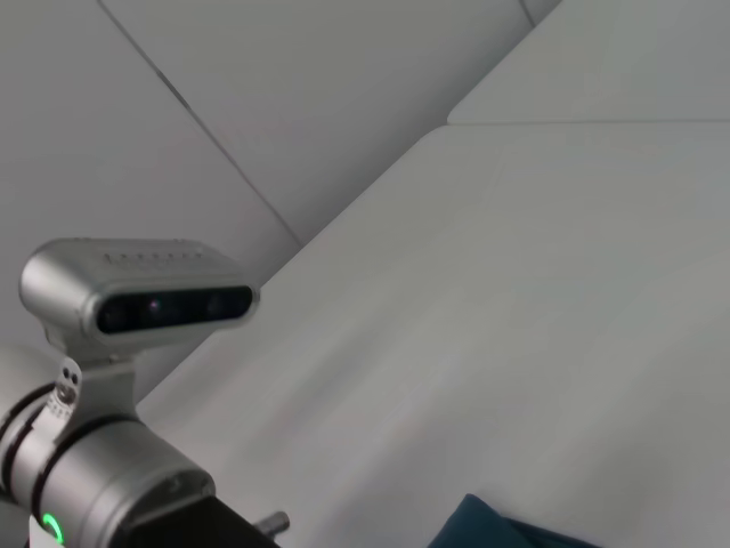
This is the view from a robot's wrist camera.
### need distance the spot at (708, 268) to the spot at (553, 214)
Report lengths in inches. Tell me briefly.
Between the spot at (708, 268) and the spot at (553, 214), the distance is 5.7 inches.

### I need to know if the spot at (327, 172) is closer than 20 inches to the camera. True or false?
False.

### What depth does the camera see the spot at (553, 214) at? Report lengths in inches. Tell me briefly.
The distance between the lens and the spot at (553, 214) is 20.1 inches.

